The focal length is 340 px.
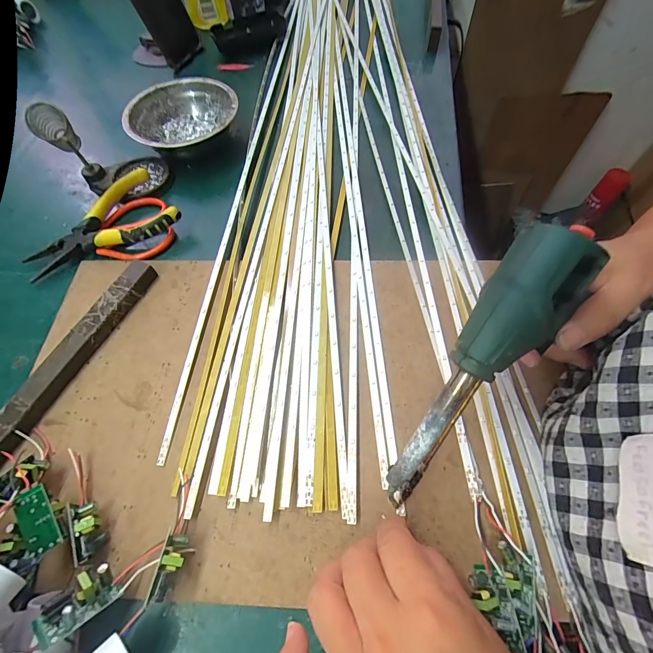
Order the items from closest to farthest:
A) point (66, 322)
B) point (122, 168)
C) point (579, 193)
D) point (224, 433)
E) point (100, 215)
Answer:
point (224, 433), point (66, 322), point (100, 215), point (122, 168), point (579, 193)

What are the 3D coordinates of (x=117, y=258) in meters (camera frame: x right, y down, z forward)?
(-0.207, -0.067, 0.336)

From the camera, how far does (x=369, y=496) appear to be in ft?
0.767

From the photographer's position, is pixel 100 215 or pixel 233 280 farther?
pixel 100 215

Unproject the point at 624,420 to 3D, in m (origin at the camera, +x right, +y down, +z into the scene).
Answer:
(0.155, 0.049, 0.177)

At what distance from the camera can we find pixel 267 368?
272 millimetres

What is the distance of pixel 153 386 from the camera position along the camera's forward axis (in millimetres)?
276

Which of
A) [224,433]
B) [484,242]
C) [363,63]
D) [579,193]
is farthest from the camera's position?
[484,242]

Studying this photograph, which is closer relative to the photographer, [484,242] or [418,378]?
[418,378]

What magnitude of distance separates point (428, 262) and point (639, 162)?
89.9 cm

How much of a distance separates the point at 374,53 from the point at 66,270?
18.42 inches

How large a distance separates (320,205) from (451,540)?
30.5cm

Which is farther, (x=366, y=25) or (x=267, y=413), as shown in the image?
(x=366, y=25)

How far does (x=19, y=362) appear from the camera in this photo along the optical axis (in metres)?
0.290

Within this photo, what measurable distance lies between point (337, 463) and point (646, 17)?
36.55 inches

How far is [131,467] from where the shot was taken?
0.247 metres

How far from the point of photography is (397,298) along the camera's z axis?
1.000ft

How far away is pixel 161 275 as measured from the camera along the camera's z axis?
325 millimetres

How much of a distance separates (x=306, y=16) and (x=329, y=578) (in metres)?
0.679

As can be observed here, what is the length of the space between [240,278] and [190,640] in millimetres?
259

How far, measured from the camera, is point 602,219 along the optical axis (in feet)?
3.013

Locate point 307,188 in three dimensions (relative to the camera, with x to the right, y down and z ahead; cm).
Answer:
(-2.0, -14.6, 36.0)

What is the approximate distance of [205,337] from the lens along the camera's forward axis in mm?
290
